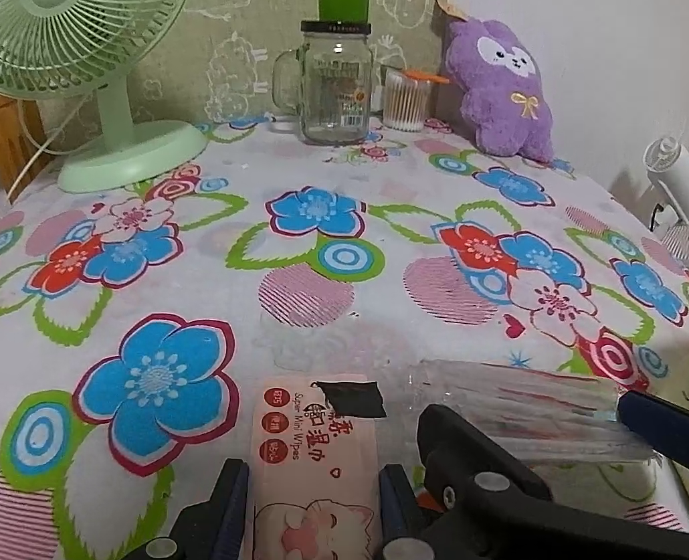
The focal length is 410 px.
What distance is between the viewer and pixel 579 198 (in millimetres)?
408

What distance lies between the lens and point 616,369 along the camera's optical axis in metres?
0.206

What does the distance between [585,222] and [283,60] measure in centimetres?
40.3

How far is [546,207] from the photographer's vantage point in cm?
36.6

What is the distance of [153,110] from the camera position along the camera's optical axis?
0.481m

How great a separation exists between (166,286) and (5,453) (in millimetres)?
135

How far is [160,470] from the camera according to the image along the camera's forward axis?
14.1cm

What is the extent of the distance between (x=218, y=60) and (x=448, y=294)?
0.435 metres

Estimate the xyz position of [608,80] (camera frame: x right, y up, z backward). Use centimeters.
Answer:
(48.0, 39.3, -57.8)

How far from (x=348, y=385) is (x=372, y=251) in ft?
0.476

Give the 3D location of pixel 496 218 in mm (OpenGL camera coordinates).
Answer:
(127, 56, -330)

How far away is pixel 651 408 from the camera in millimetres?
118

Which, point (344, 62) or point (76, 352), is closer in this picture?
point (76, 352)

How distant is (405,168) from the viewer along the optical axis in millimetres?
396

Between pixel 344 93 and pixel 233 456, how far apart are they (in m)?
0.369

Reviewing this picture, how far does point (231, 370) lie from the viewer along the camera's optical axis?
0.185m

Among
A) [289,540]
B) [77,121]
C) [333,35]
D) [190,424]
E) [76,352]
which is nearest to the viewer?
[289,540]

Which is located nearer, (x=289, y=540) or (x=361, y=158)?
(x=289, y=540)

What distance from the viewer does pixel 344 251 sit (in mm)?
269

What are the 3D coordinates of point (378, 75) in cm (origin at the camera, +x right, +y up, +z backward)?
(5.1, 29.1, -52.9)

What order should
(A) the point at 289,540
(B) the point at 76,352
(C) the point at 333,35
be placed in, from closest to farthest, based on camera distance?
(A) the point at 289,540, (B) the point at 76,352, (C) the point at 333,35

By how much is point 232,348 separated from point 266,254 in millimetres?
83

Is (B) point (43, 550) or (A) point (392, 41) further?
(A) point (392, 41)
